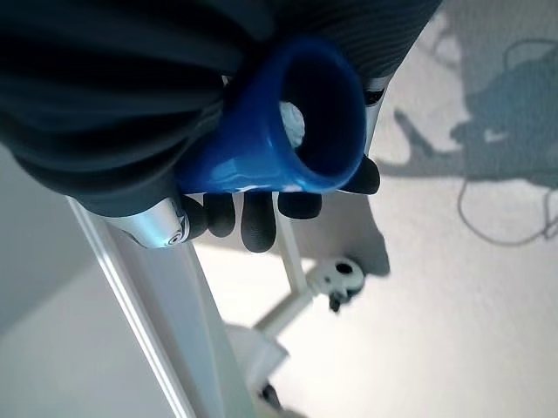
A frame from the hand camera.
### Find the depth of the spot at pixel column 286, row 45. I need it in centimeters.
About 5.9 cm.

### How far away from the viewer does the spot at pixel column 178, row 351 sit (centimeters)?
About 20.6 cm.

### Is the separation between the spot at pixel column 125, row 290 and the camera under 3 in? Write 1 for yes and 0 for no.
0

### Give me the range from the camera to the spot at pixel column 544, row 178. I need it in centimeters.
About 40.5 cm.

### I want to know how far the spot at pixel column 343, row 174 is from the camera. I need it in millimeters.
About 69 mm.

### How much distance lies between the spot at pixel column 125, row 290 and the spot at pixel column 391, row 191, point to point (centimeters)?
About 52.0 cm.

